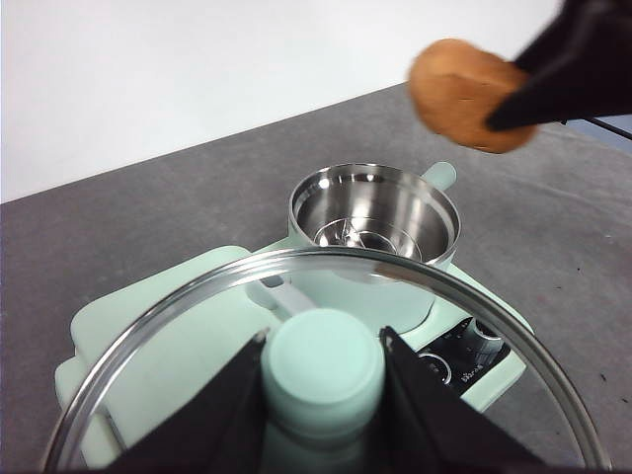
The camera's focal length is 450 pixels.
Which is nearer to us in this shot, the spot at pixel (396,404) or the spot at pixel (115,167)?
the spot at pixel (396,404)

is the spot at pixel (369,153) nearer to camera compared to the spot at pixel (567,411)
no

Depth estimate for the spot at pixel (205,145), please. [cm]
73.8cm

